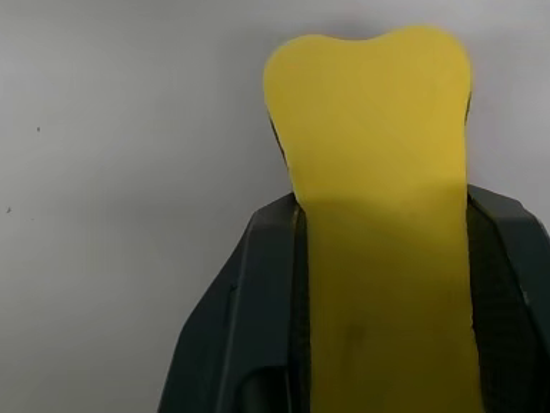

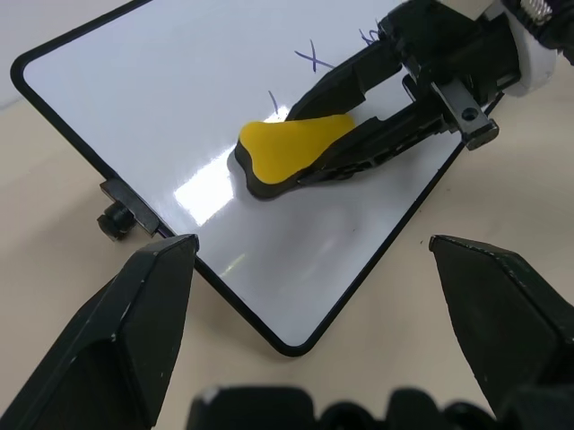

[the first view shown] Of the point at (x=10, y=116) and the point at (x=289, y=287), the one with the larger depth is the point at (x=10, y=116).
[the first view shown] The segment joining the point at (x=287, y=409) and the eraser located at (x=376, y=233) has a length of 0.03 m.
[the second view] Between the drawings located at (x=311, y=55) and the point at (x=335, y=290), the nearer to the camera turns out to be the point at (x=335, y=290).
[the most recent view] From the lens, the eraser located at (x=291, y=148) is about 0.18 m away.
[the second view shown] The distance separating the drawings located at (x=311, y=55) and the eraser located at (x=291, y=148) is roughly 0.08 m.
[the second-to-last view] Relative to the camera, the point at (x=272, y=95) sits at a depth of 0.09 m.
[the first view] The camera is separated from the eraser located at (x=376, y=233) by 0.09 m.
